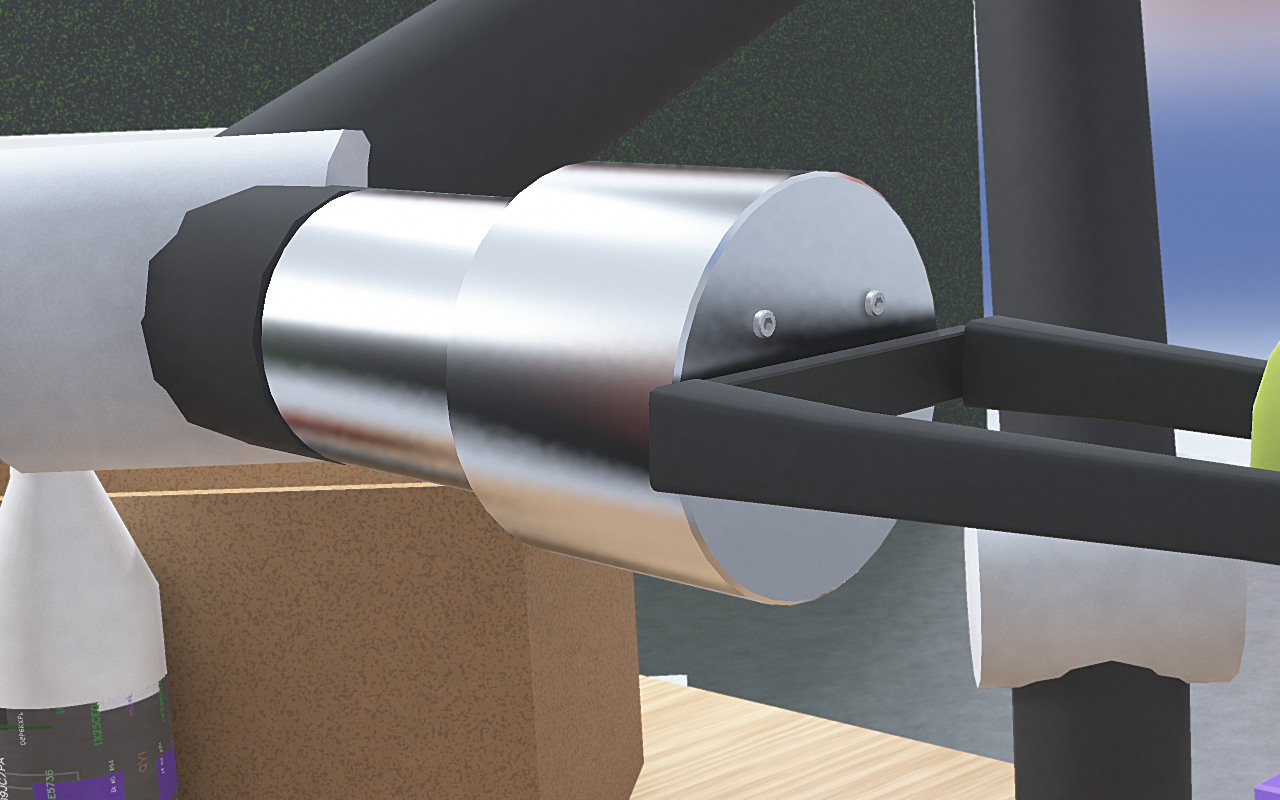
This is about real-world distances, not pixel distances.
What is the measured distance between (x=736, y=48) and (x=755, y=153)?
4.62m

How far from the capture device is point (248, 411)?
0.43 m

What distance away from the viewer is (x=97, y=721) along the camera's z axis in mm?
752

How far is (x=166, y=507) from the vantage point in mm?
808

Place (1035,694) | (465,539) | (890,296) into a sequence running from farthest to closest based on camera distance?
(465,539)
(1035,694)
(890,296)

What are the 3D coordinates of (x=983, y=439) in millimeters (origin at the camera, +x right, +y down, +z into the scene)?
(50, 6, 280)

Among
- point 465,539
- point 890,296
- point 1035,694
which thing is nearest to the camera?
point 890,296

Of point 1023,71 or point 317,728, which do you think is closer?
point 1023,71

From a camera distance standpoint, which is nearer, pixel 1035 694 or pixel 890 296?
pixel 890 296

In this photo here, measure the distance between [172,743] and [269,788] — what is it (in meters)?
0.05

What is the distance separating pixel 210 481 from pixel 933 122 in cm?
483.9

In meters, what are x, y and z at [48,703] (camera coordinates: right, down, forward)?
(-0.232, 0.119, 0.746)

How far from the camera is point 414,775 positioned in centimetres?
81.0

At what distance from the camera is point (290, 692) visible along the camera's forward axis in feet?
2.66

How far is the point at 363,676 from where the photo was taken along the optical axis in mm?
807

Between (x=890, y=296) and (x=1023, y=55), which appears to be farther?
(x=1023, y=55)

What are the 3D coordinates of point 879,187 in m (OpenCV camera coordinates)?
(0.701, -0.622, 5.571)

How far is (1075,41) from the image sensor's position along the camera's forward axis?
2.357 ft

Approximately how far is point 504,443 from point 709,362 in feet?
0.16

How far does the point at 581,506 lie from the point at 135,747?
1.536 feet

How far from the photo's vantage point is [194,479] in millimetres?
1112

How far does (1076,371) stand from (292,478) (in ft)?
2.60

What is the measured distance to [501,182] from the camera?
1.733ft
